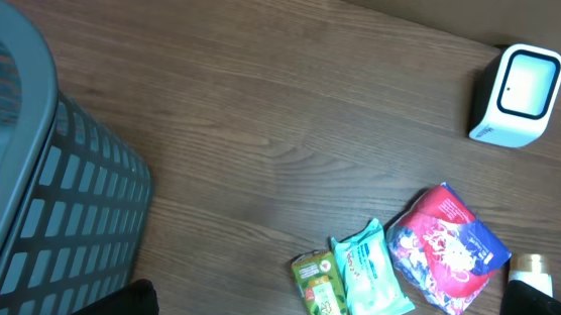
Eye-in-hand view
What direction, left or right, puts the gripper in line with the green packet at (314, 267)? Left, judging by the image.
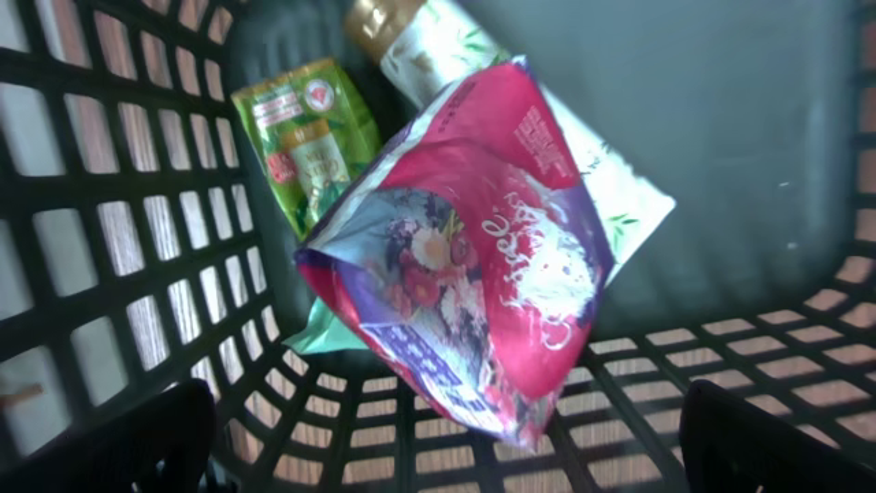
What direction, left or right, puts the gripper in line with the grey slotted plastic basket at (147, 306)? Left, judging by the image.
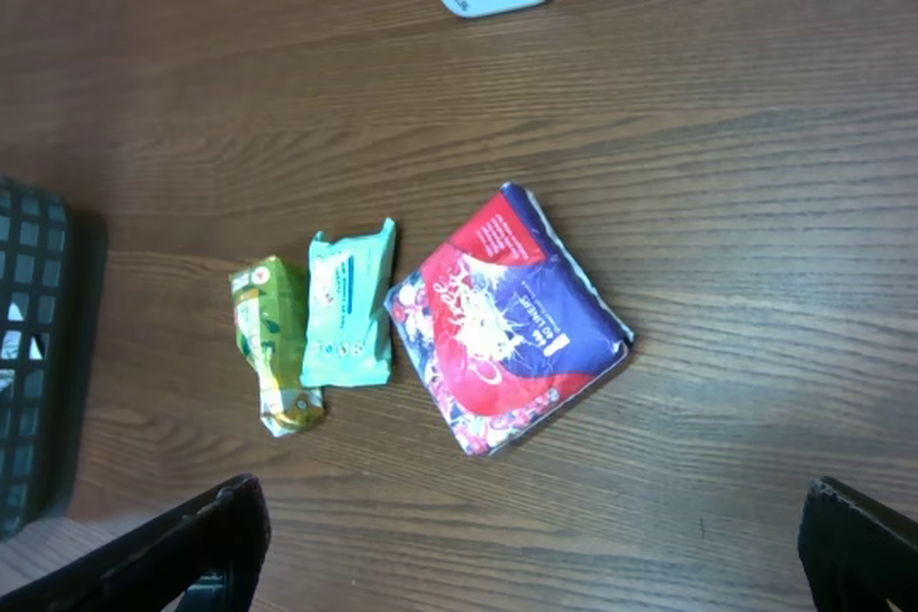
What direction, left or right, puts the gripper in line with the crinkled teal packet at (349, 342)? Left, judging by the image.
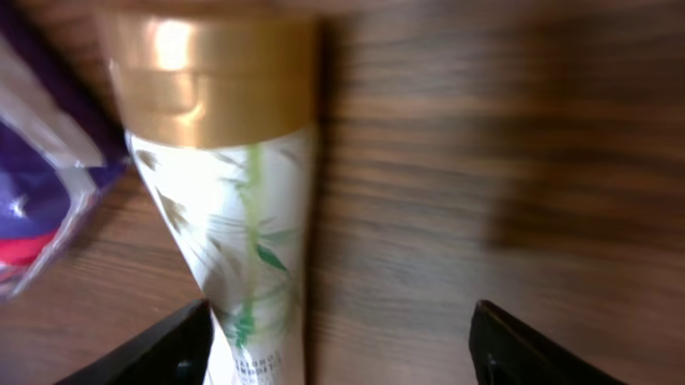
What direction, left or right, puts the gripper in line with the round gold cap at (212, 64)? Left, judging by the image.
